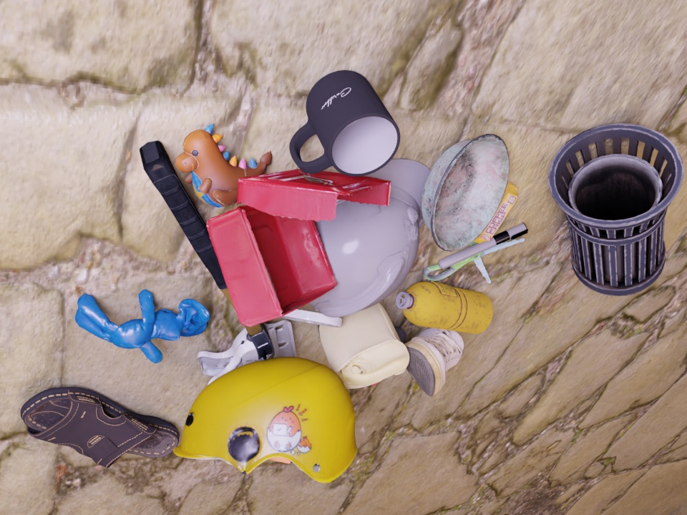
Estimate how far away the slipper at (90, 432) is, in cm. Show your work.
Opposite edges: (30, 398), (167, 455)
Actual size parallel to the image plane ≈ 21.6 cm
Size in the image = √((167 - 30)² + (455 - 398)²) = 148 px
Focal length ≈ 660 px
Depth = focal length × actual size / size in the image = 660 × 21.6 / 148 = 96.3 cm
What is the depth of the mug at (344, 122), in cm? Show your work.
Opposite edges: (290, 141), (399, 140)
Actual size parallel to the image plane ≈ 11.7 cm
Size in the image = √((399 - 290)² + (141 - 140)²) = 109 px
Depth = focal length × actual size / size in the image = 660 × 11.7 / 109 = 70.8 cm
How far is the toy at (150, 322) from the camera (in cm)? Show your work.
Opposite edges: (77, 301), (206, 327)
Actual size parallel to the image plane ≈ 16.7 cm
Size in the image = √((206 - 77)² + (327 - 301)²) = 132 px
Depth = focal length × actual size / size in the image = 660 × 16.7 / 132 = 83.5 cm
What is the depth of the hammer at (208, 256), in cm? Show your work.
Opposite edges: (145, 144), (267, 358)
Actual size parallel to the image plane ≈ 29.3 cm
Size in the image = √((267 - 145)² + (358 - 144)²) = 246 px
Depth = focal length × actual size / size in the image = 660 × 29.3 / 246 = 78.6 cm
